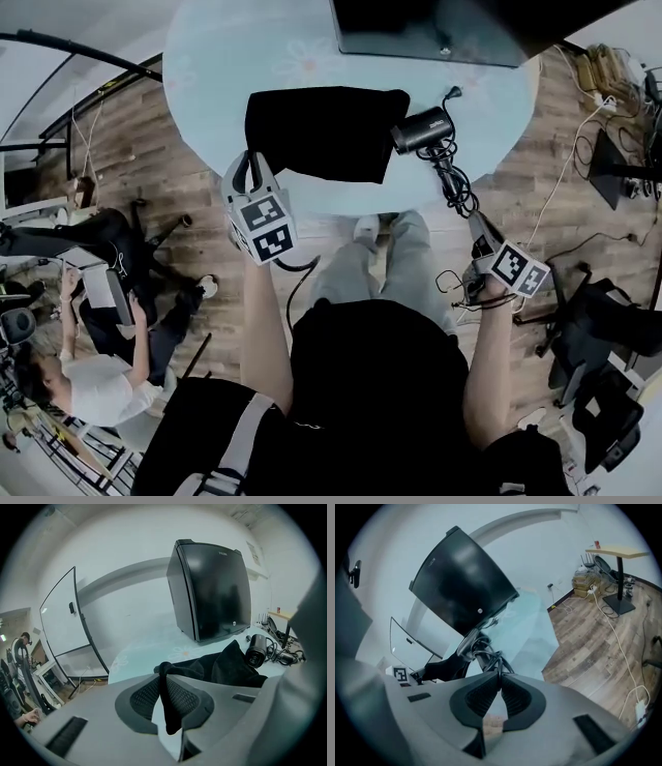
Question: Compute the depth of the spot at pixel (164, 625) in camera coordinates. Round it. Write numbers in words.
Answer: Thirty-seven inches.

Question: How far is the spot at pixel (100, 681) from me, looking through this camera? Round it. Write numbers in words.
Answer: Forty-five inches.

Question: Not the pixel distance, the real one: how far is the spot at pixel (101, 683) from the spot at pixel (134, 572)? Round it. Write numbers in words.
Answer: Seventy-seven inches.

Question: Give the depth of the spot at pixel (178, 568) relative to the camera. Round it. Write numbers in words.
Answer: Twelve inches.

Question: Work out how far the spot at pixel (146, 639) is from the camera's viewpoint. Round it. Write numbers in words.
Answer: Twenty-five inches.

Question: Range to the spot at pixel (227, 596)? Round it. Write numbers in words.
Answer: Ten inches.

